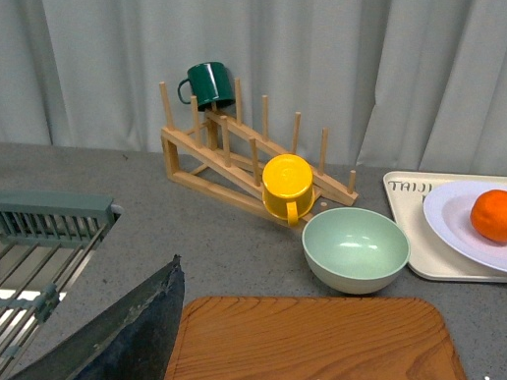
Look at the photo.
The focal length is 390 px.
Determine, in the wrist camera frame, whether the TCP must shift up or down to point straight at the wooden board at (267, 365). From the wrist cam's viewpoint, getting the tool on the wooden board means going down.
Tell me whether the jaws would still fall short of the wooden board once pushed 0.14 m along their axis. Return a boolean. true
can u tell if the wooden board is left or right of gripper To center on the wooden board, the arm must translate left.
